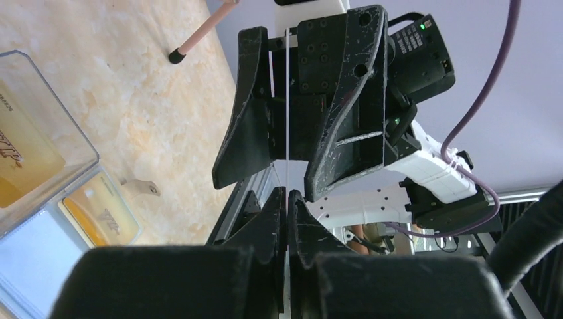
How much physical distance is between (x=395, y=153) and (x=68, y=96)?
0.353m

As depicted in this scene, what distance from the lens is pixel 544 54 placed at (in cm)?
62.5

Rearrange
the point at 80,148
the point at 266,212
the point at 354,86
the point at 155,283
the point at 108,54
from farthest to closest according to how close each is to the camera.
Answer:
the point at 108,54 > the point at 80,148 > the point at 354,86 > the point at 266,212 > the point at 155,283

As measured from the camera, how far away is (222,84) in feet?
2.149

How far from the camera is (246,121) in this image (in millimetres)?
187

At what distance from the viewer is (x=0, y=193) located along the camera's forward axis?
0.646 ft

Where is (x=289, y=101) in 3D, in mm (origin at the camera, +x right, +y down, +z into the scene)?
(2, -44, 218)

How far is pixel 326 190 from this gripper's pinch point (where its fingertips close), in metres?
0.021

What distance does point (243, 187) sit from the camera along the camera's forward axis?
0.674 meters

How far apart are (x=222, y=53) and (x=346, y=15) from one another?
1.881 feet

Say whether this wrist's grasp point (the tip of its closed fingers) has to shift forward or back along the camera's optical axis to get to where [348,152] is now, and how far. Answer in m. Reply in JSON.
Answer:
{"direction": "forward", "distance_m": 0.026}

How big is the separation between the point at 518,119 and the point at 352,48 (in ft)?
2.531

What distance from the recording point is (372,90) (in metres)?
0.183

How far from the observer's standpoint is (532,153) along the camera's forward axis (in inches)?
29.96

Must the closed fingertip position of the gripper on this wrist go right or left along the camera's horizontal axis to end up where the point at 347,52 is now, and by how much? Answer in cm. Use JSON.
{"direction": "right", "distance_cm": 3.7}

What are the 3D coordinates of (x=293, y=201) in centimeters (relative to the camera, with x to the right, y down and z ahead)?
(0.3, 1.7, 12.1)

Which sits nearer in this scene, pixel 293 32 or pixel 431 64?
pixel 293 32

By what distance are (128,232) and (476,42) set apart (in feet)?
2.525

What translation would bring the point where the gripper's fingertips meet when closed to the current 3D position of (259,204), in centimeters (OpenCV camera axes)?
(-6.8, 9.6, 58.9)

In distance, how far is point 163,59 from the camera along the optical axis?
0.459 m

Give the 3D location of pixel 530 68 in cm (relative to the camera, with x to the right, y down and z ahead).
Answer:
(55.5, -20.7, 64.4)

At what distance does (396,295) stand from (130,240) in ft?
1.215

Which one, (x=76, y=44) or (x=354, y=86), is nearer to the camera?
(x=354, y=86)

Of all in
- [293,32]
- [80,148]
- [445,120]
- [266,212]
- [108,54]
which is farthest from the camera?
[445,120]

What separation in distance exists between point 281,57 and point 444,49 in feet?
0.439

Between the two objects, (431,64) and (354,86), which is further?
(431,64)

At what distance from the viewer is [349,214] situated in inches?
21.00
